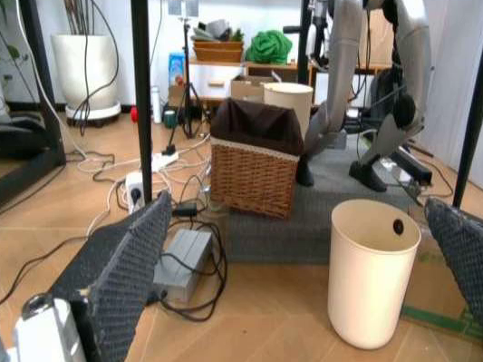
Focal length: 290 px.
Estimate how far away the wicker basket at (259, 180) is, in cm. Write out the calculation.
Actual span ≈ 29.2 cm
Edges: (212, 171), (294, 187)
Apparent span = sqrt((294 - 212)^2 + (187 - 171)^2) = 84 px
Distance from the camera = focal length * actual span / apparent span = 290 * 29.2 / 84 = 100.8 cm
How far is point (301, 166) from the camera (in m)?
1.338
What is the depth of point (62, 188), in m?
1.457
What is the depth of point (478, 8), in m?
1.673
